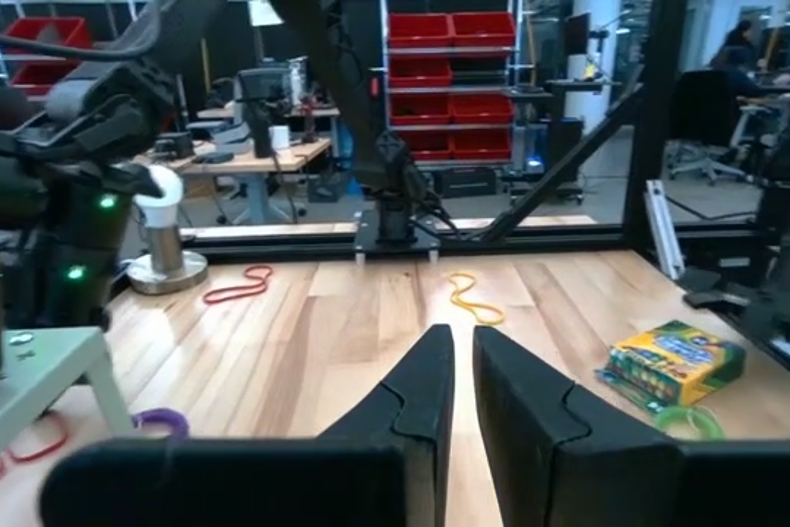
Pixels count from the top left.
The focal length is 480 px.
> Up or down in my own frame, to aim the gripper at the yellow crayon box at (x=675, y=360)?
down
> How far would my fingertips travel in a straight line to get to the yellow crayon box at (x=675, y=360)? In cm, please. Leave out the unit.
36.6
